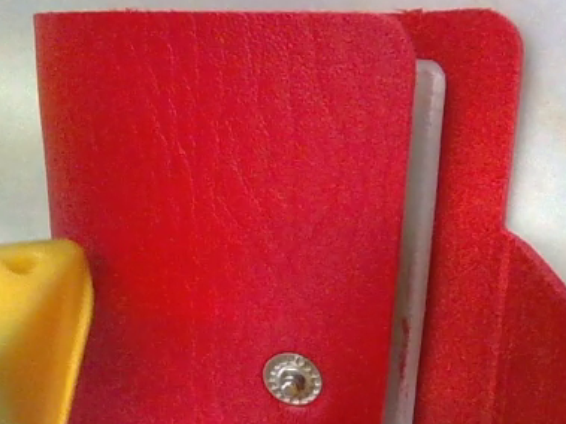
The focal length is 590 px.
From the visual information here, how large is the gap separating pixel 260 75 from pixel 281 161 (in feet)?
0.041

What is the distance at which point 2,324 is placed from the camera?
0.074 m

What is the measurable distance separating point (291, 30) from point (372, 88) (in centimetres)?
1.4

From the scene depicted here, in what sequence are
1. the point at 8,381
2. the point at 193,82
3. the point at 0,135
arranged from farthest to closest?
the point at 0,135
the point at 193,82
the point at 8,381

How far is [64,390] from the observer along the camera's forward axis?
3.50 inches

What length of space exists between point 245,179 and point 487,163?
3.5 centimetres

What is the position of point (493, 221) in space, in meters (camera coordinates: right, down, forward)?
(0.030, 0.001, 0.083)

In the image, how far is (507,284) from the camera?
83mm

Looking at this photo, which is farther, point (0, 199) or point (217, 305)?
point (0, 199)

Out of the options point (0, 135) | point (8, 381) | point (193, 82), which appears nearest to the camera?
point (8, 381)

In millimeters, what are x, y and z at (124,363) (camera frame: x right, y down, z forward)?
(-28, 27, 104)

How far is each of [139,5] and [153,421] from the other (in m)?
0.077

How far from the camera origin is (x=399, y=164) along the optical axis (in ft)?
0.267

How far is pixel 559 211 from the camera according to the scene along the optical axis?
80 millimetres

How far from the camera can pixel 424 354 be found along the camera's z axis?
0.090 meters

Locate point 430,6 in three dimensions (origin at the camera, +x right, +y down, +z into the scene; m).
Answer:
(0.021, -0.029, 0.086)

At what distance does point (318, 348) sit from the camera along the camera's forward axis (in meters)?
0.090

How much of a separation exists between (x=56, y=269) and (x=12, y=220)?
6.3cm

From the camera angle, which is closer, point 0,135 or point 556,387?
point 556,387

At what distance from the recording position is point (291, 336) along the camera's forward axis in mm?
91

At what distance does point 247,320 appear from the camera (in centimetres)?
9.3

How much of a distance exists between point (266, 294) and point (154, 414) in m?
0.034
